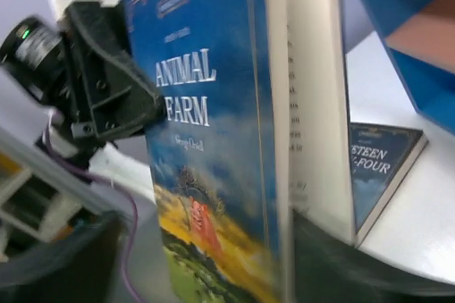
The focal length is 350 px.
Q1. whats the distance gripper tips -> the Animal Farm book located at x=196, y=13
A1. 8.2 centimeters

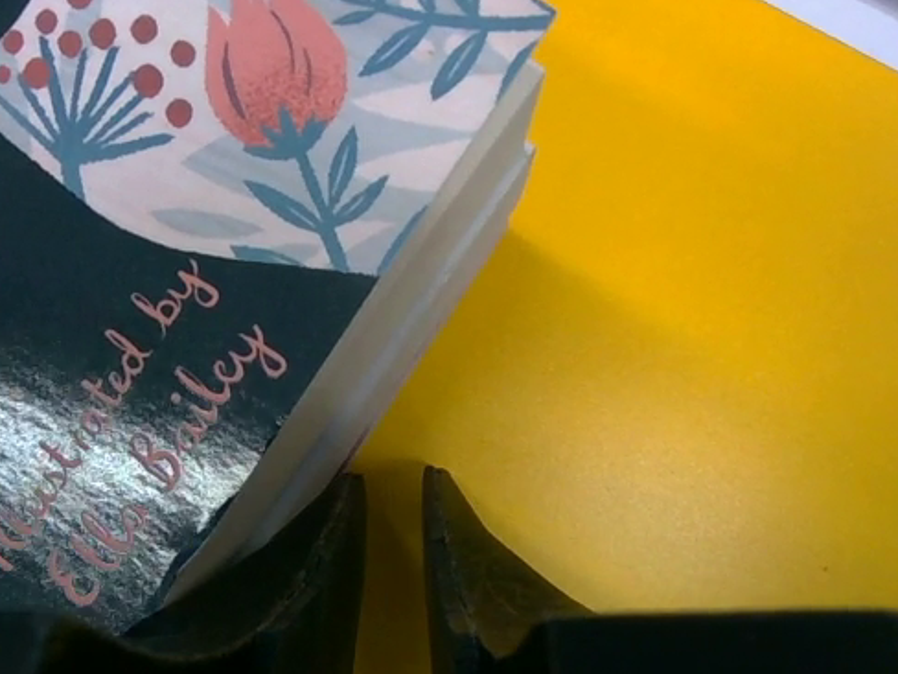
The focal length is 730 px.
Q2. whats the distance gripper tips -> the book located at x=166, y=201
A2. 8.0 centimeters

